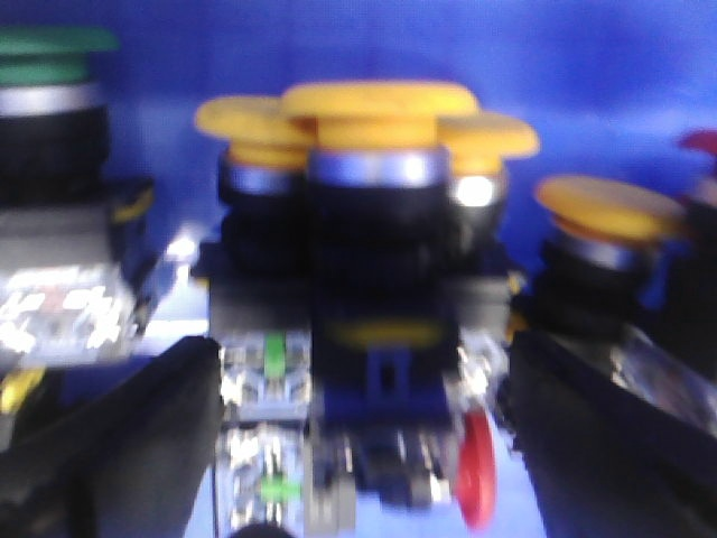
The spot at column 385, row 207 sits 102 millimeters from the camera.
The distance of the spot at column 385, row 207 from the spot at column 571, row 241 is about 65 millimeters.
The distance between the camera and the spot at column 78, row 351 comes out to 133 millimeters.
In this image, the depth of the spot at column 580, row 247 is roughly 142 millimeters.
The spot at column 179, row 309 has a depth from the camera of 157 millimeters.
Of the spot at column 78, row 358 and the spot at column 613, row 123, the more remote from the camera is the spot at column 613, row 123.
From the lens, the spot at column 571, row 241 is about 144 millimeters away.
